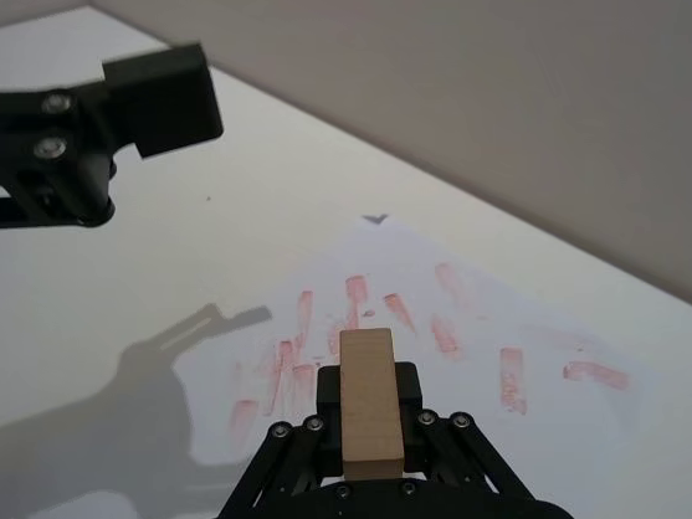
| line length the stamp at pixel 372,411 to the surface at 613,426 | 17.7cm. |
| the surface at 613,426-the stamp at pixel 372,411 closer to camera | The stamp at pixel 372,411. |
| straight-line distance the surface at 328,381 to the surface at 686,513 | 19.6cm. |
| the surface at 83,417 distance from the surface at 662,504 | 28.6cm. |
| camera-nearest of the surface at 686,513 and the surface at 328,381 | The surface at 328,381. |
